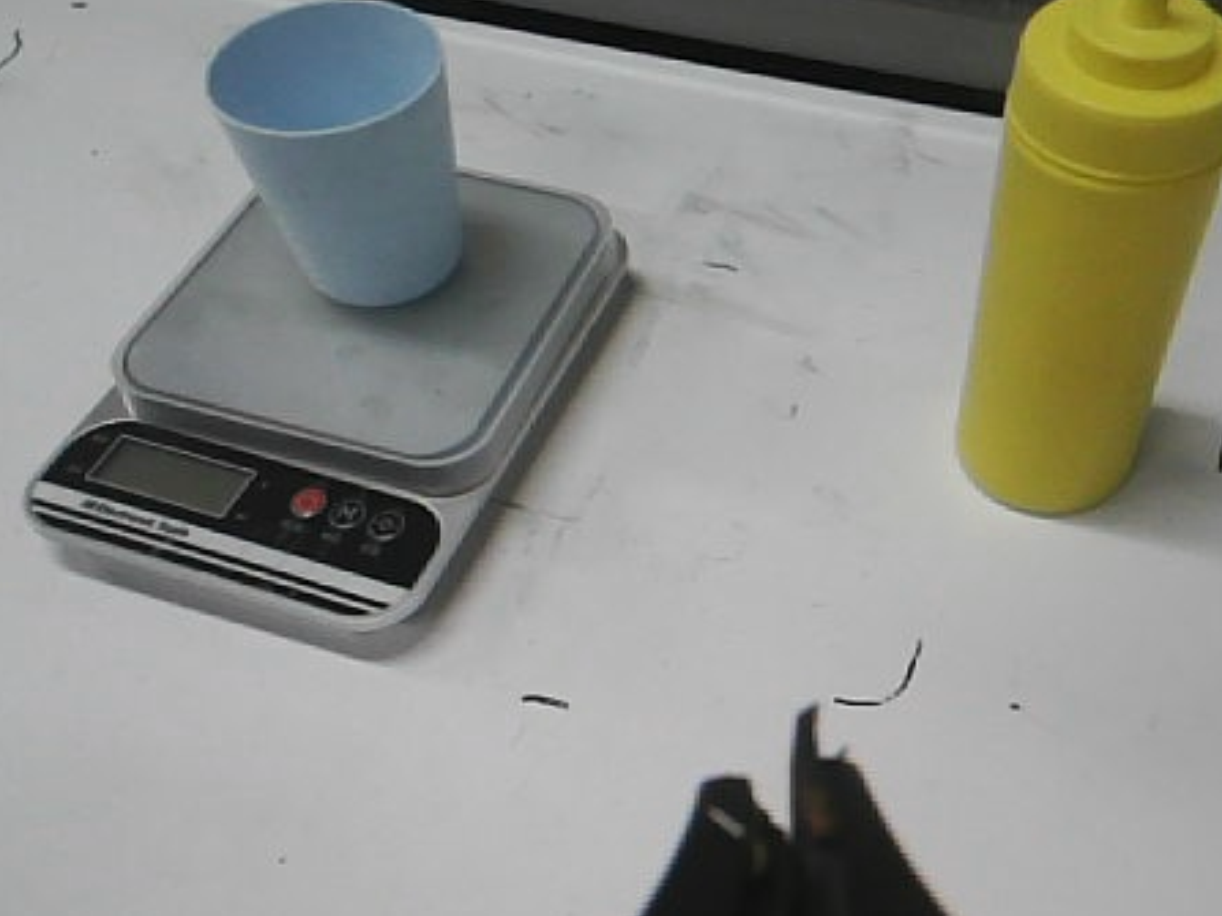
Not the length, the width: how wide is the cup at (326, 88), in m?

0.069 m

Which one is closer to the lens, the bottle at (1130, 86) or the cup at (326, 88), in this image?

The bottle

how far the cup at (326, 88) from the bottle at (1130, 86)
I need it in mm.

270 mm

